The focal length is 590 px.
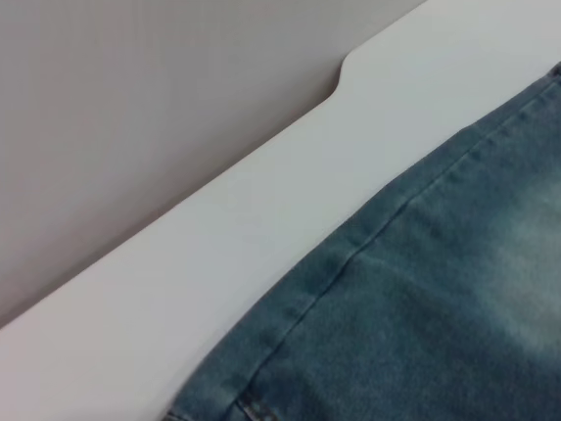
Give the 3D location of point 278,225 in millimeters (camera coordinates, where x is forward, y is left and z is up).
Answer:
(372, 1, -9)

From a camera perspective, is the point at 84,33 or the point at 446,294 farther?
the point at 446,294

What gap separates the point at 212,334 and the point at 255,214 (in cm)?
8.7

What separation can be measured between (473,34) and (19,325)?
0.421 meters

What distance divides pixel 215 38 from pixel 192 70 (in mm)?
23

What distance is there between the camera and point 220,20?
339 millimetres

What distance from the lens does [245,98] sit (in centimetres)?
40.2

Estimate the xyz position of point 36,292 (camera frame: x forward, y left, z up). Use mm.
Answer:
(354, 143, -48)

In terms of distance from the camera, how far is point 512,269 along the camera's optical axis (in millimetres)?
359

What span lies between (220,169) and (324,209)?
3.54 inches

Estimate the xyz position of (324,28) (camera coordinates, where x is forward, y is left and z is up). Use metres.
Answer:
(0.431, -0.032, 0.130)

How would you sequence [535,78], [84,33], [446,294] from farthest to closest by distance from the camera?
[535,78] > [446,294] > [84,33]

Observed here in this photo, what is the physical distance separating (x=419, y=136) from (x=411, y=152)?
0.058ft

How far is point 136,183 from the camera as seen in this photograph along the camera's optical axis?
36.7 centimetres

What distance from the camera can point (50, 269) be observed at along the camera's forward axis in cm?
35.3

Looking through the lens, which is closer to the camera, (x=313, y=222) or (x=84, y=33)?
(x=84, y=33)

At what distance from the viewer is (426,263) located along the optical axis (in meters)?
0.357

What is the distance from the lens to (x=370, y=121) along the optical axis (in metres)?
0.439

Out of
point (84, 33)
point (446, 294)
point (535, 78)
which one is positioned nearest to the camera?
point (84, 33)

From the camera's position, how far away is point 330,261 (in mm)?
353

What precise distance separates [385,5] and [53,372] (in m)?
0.368

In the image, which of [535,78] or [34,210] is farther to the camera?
[535,78]

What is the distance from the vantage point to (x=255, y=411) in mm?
293
